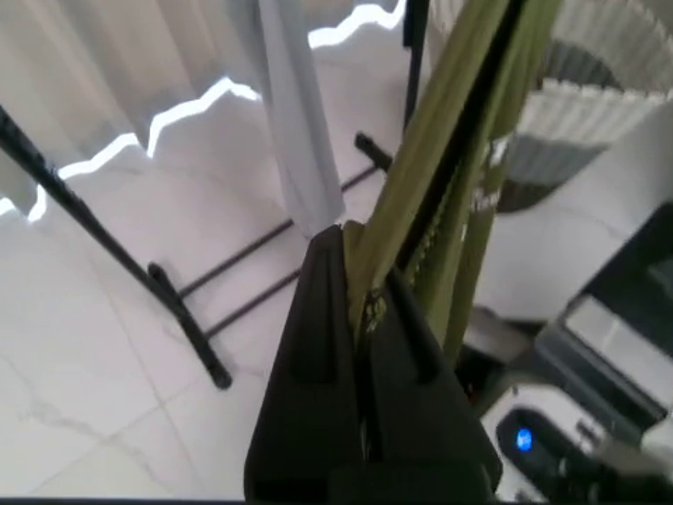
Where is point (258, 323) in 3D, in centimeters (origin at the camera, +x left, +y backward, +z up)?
(19.6, -113.4, -17.8)

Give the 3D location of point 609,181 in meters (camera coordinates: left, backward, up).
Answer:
(-0.747, -1.308, 0.195)

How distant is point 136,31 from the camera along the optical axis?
4.150ft

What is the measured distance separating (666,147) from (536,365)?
1.134 metres

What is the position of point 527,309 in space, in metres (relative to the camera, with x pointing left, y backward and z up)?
(-0.459, -1.136, -0.138)

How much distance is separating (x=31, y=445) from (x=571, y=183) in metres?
1.532

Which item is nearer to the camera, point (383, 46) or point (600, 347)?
point (600, 347)

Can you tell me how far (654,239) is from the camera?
0.624 m

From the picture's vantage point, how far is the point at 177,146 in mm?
1449

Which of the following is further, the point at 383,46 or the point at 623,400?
the point at 383,46

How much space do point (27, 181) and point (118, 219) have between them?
12.64 inches

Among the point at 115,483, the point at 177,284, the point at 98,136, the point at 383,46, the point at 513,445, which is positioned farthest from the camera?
the point at 383,46

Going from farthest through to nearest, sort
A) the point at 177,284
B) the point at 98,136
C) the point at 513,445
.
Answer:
1. the point at 98,136
2. the point at 177,284
3. the point at 513,445

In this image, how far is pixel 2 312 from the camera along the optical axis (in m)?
1.178

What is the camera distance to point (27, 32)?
1.095 m

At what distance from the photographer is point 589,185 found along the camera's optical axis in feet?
4.275

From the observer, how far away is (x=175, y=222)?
1.305 meters

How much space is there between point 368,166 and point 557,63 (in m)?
0.539

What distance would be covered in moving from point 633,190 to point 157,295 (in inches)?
49.62

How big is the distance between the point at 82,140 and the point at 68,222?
0.271 metres

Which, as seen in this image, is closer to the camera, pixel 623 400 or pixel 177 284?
pixel 623 400

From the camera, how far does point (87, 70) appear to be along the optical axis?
49.36 inches

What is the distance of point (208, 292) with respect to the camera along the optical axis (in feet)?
3.897
